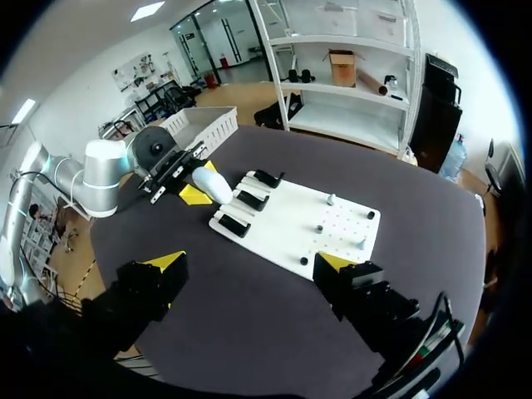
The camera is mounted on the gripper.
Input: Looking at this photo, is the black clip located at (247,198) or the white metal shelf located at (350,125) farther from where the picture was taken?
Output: The white metal shelf.
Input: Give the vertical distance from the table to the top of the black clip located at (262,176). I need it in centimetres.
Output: 3.6 centimeters.
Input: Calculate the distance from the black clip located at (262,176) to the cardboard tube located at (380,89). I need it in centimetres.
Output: 126.1 centimeters.
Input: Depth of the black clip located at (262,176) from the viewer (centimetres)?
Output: 35.8 centimeters.
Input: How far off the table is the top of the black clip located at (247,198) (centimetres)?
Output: 4.0 centimeters.
